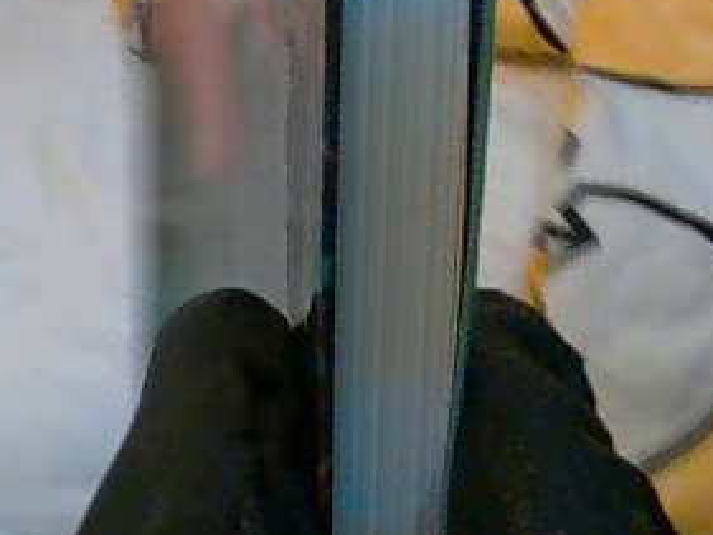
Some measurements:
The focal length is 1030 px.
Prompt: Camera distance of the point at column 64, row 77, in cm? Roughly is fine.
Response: 58 cm

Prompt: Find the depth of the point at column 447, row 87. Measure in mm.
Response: 63 mm

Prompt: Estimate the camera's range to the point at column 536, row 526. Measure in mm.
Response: 63 mm

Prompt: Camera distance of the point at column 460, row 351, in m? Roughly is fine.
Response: 0.07 m

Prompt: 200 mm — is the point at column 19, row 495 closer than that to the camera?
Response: no

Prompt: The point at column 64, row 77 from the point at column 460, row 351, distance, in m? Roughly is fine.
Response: 0.56 m

